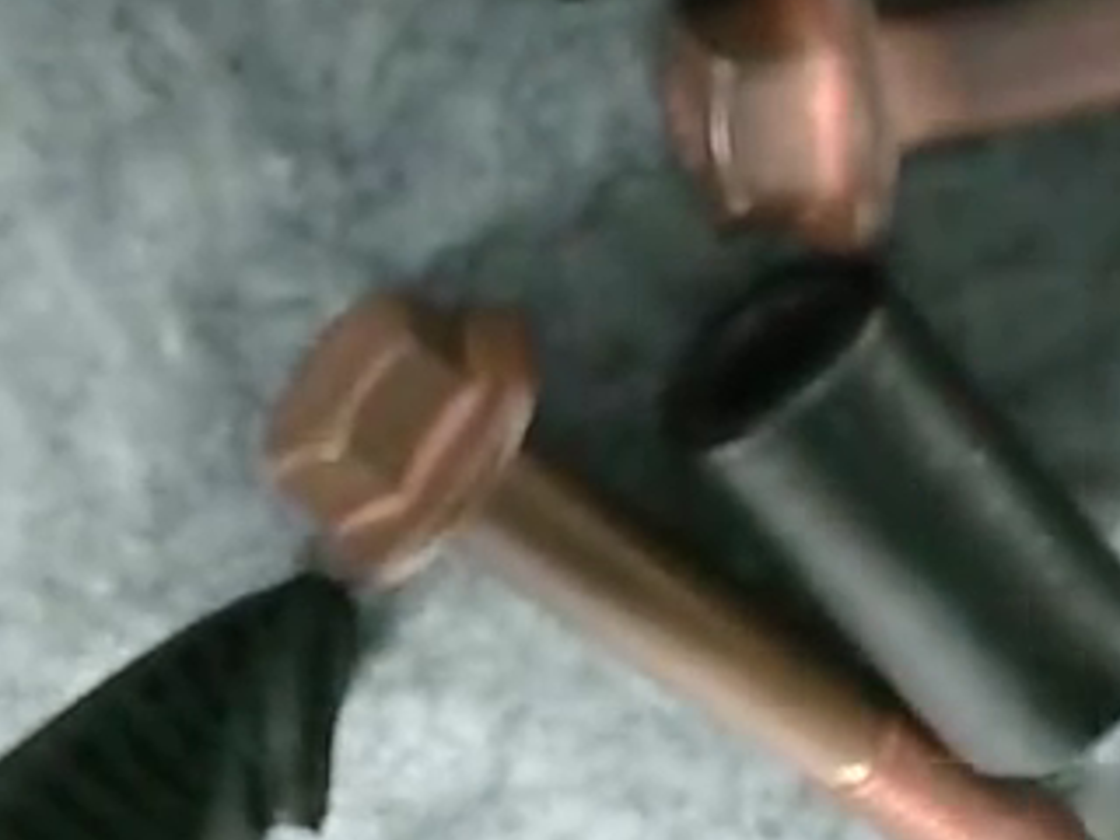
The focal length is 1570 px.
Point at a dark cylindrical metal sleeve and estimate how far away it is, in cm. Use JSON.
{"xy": [820, 404], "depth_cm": 9.4}
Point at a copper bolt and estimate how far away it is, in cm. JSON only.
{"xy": [799, 89], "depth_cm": 8.9}
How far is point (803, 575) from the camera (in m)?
0.102
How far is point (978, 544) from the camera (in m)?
0.098
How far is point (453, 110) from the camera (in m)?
0.096
